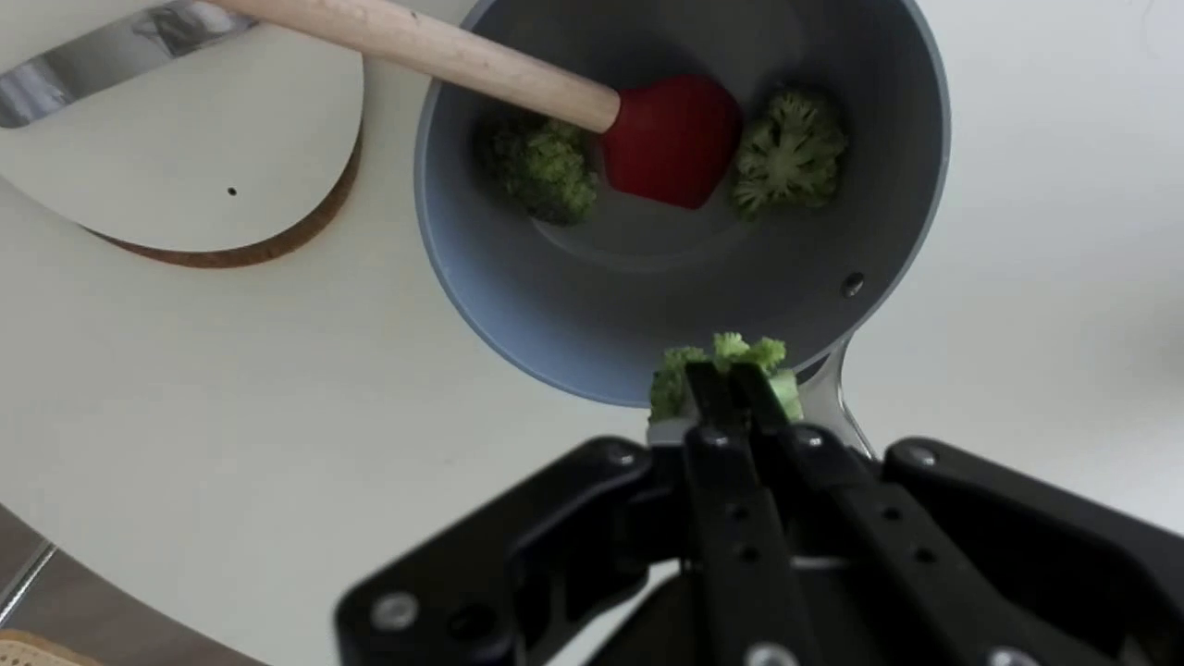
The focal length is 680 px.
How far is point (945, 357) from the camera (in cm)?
47.2
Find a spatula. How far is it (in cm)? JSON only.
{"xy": [668, 123], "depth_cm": 29.7}
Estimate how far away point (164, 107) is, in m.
0.330
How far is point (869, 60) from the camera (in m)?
0.289
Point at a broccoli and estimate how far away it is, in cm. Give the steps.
Pixel: (795, 141)
Opposite edges: (779, 203), (806, 91)
Size in the image = √((806 - 779)² + (203 - 91)²) = 115 px
Real size ≈ 5.6 cm
Distance from the camera = focal length · real size / size in the image = 680 · 5.6 / 115 = 33.1 cm
